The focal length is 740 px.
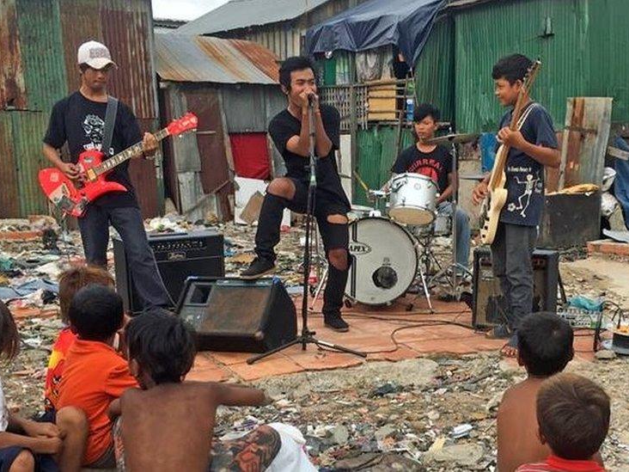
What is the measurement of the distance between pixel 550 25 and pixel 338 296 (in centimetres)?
880

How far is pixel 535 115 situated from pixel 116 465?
11.4 ft

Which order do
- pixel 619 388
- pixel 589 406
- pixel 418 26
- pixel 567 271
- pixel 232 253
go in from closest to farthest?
pixel 589 406
pixel 619 388
pixel 567 271
pixel 232 253
pixel 418 26

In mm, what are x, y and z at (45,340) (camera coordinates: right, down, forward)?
(-2218, 859, 6037)

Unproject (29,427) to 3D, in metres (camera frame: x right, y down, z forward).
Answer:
(-1.09, 0.73, 2.80)

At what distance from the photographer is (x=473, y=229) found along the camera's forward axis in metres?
12.6

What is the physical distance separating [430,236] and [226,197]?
10.4 m

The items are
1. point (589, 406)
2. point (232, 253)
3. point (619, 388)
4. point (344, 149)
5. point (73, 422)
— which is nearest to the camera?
point (589, 406)

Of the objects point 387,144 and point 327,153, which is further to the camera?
point 387,144

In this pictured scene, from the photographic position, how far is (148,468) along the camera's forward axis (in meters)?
2.39

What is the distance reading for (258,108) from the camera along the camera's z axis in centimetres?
1751

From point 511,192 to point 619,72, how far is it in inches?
331

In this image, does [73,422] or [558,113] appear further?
[558,113]

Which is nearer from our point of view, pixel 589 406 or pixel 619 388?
pixel 589 406

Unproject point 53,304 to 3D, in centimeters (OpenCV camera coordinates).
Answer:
(-265, 70, 743)

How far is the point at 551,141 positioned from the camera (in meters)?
4.85

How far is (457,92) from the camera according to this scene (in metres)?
14.8

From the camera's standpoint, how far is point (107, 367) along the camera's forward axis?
9.51ft

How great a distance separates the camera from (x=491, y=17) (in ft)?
44.9

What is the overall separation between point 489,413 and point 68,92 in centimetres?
1268

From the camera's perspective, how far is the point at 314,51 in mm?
16971

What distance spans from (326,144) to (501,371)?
6.22 ft

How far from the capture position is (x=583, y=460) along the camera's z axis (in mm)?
2202
